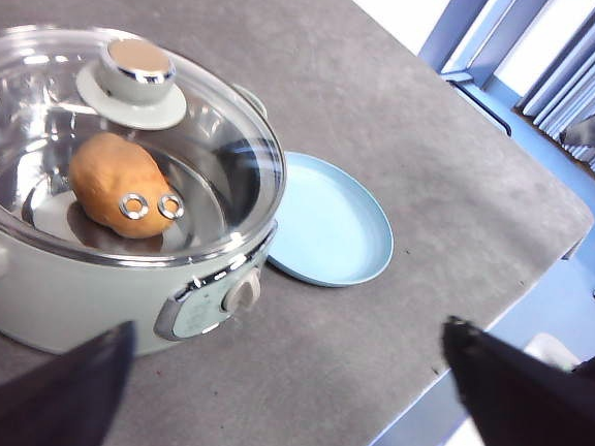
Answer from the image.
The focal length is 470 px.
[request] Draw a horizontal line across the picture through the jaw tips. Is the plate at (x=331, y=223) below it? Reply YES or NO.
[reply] NO
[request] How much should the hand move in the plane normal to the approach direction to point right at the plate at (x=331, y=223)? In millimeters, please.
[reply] right 48 mm, down 109 mm
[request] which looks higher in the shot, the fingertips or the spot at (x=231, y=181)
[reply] the spot at (x=231, y=181)
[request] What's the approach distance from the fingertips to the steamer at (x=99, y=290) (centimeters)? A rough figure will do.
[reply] 13 cm
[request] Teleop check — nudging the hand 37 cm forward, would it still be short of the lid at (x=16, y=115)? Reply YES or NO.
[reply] NO
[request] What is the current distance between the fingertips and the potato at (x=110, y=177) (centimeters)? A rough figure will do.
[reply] 28 cm
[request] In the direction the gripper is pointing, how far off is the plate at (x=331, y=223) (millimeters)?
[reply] 424 mm
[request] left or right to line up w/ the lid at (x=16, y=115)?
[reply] left
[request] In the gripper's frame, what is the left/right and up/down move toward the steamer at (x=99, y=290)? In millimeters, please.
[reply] left 113 mm, down 53 mm
